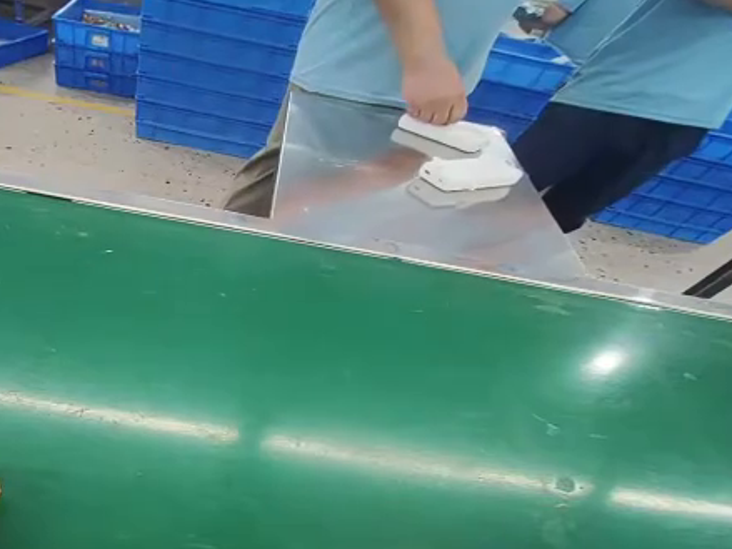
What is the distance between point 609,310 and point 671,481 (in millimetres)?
300

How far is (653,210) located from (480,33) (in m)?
2.371

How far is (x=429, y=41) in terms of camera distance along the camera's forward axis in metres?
0.982

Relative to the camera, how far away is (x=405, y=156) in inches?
44.58

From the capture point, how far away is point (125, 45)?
8.278 ft

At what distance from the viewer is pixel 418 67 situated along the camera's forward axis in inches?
39.08

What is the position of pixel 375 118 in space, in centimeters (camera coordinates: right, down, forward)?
(-0.6, -36.6, 116.2)

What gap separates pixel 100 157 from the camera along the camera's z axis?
2.029 m

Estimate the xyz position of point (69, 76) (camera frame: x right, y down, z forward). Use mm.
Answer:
(-1352, -1186, 2495)

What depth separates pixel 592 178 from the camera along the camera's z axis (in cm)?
169.1

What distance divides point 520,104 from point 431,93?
1.483 m

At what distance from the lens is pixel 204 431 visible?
355mm

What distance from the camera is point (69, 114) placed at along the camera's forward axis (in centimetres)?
228.6

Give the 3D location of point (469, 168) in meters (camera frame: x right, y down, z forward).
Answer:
(0.131, -0.191, 0.936)

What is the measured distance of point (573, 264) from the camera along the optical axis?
0.813m
